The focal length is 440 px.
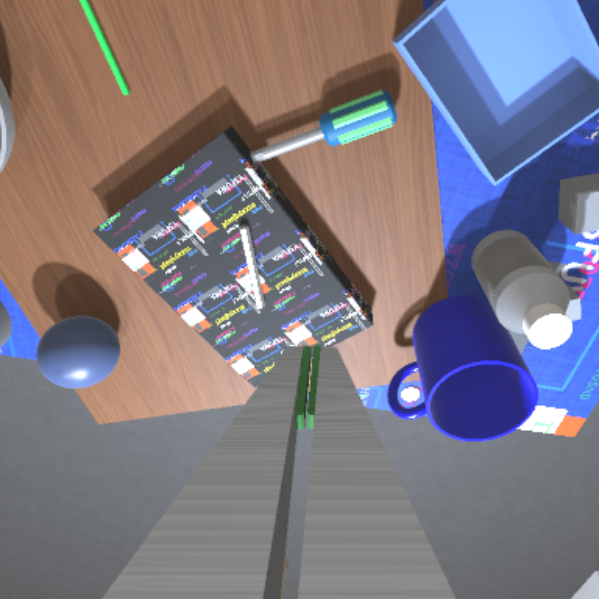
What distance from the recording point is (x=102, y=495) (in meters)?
2.08

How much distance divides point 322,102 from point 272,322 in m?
0.19

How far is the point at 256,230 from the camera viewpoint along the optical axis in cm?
36.6

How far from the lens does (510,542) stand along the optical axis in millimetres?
2070

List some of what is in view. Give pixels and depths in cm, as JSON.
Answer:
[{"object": "tray", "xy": [509, 56], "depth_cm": 29.5}, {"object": "mug", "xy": [471, 390], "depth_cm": 42.2}, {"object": "bottle", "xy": [523, 287], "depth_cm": 30.5}, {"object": "book", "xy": [212, 267], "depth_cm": 38.9}, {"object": "screwdriver", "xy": [340, 125], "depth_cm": 31.4}, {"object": "cube", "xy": [591, 203], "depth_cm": 31.5}]

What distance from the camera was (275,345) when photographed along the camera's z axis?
42.9 cm

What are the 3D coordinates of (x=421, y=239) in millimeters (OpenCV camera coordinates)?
(110, -54, 382)

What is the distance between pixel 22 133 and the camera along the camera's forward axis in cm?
37.0

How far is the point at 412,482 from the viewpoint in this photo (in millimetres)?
1887

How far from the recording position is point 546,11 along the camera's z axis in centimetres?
27.8

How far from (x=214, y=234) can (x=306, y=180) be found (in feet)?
0.29

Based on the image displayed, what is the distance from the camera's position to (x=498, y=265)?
0.34m

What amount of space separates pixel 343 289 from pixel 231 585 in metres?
0.33

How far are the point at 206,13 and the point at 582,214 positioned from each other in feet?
1.03

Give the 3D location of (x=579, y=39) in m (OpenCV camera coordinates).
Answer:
(0.185, -0.172, 0.265)
